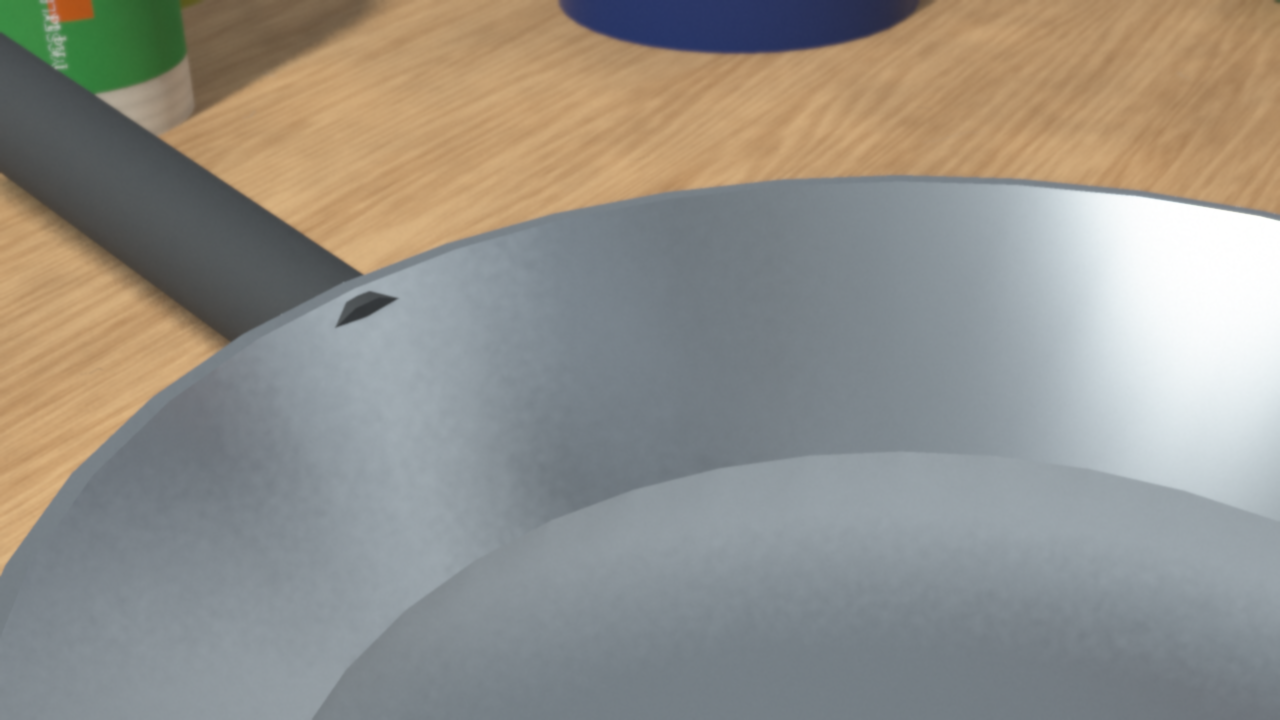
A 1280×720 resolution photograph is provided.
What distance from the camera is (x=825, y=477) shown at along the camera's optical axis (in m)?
0.313

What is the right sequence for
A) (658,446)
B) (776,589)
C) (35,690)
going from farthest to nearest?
(658,446)
(776,589)
(35,690)

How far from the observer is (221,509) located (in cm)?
25.8

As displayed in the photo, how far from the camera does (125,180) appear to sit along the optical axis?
0.309 meters

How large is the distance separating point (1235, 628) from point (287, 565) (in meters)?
0.141

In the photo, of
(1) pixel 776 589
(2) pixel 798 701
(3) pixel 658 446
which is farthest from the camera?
(3) pixel 658 446

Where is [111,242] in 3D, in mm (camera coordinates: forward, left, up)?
(312, 90, 20)

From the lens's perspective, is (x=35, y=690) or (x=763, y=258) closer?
(x=35, y=690)

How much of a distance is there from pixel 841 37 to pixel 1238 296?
0.765ft

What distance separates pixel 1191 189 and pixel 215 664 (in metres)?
0.273

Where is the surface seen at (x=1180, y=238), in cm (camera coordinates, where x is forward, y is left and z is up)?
(31.0, -9.2, 2.1)

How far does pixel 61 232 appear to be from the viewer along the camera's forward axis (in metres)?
0.416

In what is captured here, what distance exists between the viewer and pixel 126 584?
237mm

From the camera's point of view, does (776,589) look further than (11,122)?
No

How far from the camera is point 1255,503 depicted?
0.301 m

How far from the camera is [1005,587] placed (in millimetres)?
284

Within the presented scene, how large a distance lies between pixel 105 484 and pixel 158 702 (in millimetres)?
30

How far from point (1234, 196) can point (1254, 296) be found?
127 mm

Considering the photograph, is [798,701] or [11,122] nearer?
[798,701]

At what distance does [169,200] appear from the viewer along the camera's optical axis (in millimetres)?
305

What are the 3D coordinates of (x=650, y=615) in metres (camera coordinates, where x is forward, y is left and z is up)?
(0.279, -0.002, -0.039)

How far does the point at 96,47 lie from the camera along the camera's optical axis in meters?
0.447

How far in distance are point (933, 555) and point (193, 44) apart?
1.053 ft
